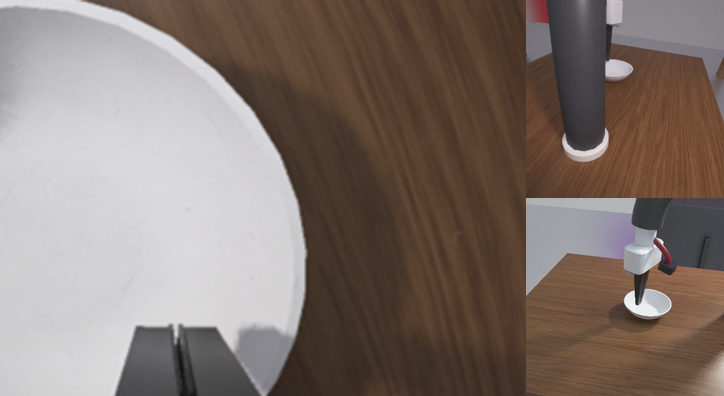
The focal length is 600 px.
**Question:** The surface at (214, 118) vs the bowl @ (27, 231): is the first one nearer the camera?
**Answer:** yes

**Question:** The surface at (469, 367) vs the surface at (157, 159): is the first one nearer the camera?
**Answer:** no

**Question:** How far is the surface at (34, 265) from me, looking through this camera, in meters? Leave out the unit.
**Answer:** 0.174

